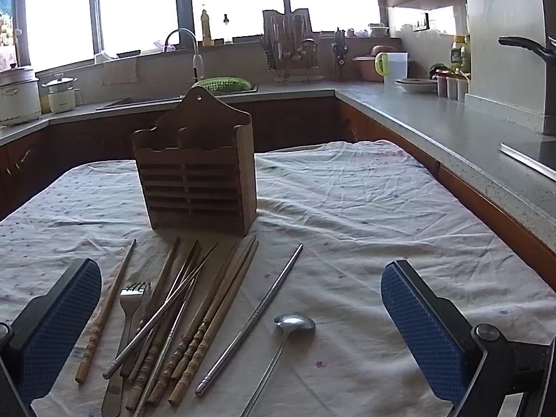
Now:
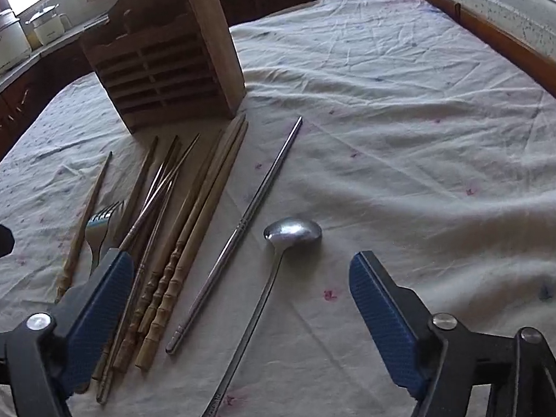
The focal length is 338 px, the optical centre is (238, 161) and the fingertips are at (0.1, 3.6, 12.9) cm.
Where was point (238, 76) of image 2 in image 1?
[253, 202]
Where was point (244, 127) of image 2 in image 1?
[255, 245]
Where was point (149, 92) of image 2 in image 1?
[181, 199]
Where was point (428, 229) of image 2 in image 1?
[390, 328]
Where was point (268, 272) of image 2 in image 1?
[276, 347]
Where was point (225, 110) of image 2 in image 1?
[241, 229]
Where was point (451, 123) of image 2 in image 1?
[415, 259]
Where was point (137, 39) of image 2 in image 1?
[184, 155]
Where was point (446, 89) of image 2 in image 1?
[416, 234]
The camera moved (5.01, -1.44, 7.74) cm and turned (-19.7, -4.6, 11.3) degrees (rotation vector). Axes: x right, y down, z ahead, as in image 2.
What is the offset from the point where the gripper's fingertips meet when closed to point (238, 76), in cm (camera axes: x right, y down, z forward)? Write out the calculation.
Match in image 1: (253, 202)
Lens distortion: small
Without the rotation = (253, 202) rotated by (19.7, 4.6, -11.3) degrees = (277, 78)
Parallax in x = 277 - 238 = 39 px
Pixels from centre = 277 - 238 = 39 px
Depth = (focal length * move right - pixels from centre * move ahead) / parallax = (338 * 5.01 - 39 * 7.74) / 39 = (1693.38 - 301.86) / 39 = 1391.52 / 39 = 35.7 cm
Right of the camera ≈ -0.1 cm
Down from the camera ≈ -9.2 cm
From the fingertips = (right, down, depth) - fingertips = (-0.1, -9.2, 35.7) - (0.1, 3.6, 12.9) = (-0.2, -12.8, 22.8) cm
Between the fingers? no
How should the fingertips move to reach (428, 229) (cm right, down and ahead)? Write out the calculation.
Match in image 1: (390, 328)
Lens distortion: too large to triangulate
Depth by eye ≈ 16.2 cm
Right of the camera ≈ 10.4 cm
Down from the camera ≈ 3.7 cm
From the fingertips = (right, down, depth) - fingertips = (10.4, 3.7, 16.2) - (0.1, 3.6, 12.9) = (10.3, 0.1, 3.3) cm
Between the fingers? no
